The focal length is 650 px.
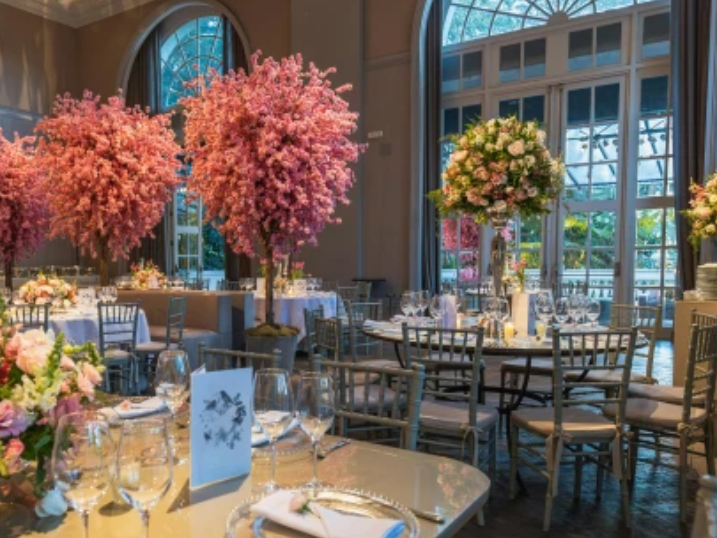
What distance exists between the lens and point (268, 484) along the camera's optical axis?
1.31m

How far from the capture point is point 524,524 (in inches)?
125

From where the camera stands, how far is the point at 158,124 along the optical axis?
6.16 metres

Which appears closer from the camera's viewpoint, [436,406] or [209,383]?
[209,383]

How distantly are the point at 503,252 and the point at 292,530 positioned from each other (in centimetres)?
352

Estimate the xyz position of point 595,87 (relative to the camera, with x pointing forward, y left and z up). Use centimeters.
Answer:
(916, -300, 234)

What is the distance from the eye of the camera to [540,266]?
9485 mm

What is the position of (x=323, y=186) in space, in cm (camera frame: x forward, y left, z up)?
(458, 27, 57)

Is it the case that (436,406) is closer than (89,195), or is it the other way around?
(436,406)

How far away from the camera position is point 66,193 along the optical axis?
18.6 feet

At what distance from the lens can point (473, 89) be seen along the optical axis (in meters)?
9.84

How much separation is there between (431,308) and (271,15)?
24.7ft

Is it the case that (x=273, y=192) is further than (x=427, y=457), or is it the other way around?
(x=273, y=192)

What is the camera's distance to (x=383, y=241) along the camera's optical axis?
9755 millimetres

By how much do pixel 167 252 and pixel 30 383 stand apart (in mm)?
11403

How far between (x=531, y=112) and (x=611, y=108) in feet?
3.25

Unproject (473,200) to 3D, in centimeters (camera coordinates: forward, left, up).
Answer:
(419, -68, 41)

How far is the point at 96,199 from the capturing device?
18.6 feet

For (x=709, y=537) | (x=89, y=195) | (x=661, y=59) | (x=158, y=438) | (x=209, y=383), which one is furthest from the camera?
(x=661, y=59)

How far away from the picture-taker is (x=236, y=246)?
181 inches

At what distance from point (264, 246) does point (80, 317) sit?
170 cm

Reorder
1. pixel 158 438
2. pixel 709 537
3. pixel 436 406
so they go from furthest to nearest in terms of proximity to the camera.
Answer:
pixel 436 406 → pixel 158 438 → pixel 709 537

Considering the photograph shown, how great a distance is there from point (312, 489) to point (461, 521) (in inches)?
11.3
